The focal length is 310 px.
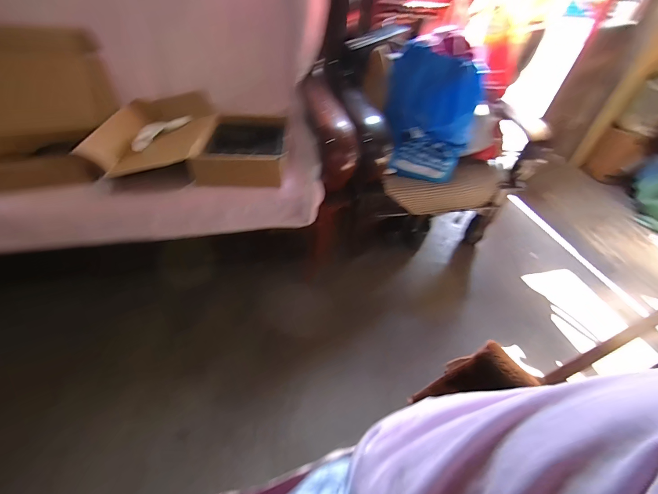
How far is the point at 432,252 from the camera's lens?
1534 mm

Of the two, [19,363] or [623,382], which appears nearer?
[623,382]

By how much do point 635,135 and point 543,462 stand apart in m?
2.734

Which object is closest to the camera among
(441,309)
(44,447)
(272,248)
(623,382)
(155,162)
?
(623,382)

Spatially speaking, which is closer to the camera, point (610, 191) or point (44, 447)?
point (44, 447)

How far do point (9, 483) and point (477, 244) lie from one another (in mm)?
1789

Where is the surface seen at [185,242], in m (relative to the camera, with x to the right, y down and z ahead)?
(-0.526, -0.015, 1.135)

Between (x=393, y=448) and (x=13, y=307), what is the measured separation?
106.5 cm

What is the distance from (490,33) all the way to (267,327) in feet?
4.141

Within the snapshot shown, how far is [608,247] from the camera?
5.525 ft

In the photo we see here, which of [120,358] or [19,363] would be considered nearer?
[19,363]

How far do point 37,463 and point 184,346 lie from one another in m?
0.412

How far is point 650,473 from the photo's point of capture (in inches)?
3.86

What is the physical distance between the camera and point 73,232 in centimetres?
92.8

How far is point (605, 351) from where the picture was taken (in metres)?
1.151

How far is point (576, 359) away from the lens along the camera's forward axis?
43.94 inches

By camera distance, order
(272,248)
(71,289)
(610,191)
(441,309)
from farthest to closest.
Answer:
(610,191)
(441,309)
(272,248)
(71,289)

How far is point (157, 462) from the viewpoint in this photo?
0.845 m

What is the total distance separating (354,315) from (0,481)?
3.340 ft

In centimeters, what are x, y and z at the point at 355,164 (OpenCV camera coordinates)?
(8.6, -26.8, 100.1)

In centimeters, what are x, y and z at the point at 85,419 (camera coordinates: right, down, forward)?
(-65.6, 46.4, 83.0)

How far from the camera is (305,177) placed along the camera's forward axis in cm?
98.6

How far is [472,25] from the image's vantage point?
1092mm
